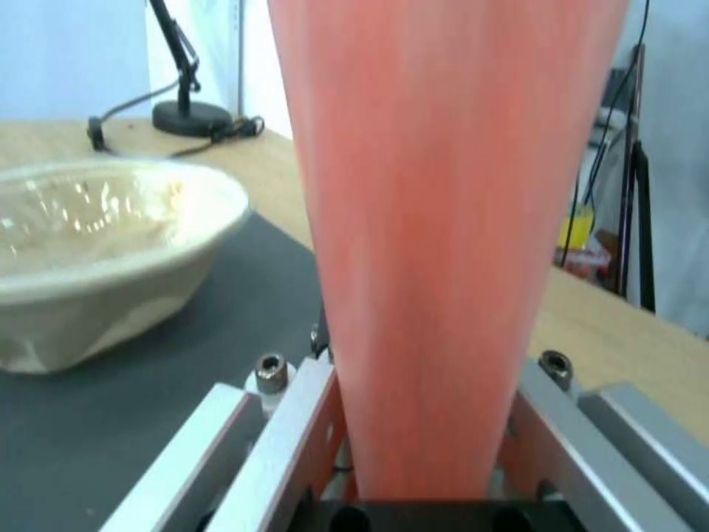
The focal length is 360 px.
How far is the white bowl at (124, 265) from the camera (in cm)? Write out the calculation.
Actual size: about 12.5 cm
Edges: (124, 159), (124, 339)
Size in the image = 339 - 159 = 180 px
Distance = focal length * actual size / size in the image = 360 * 12.5 / 180 = 25.0 cm
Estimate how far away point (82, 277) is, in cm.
18.3
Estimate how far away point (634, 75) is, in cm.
185.4
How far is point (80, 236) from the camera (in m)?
0.264
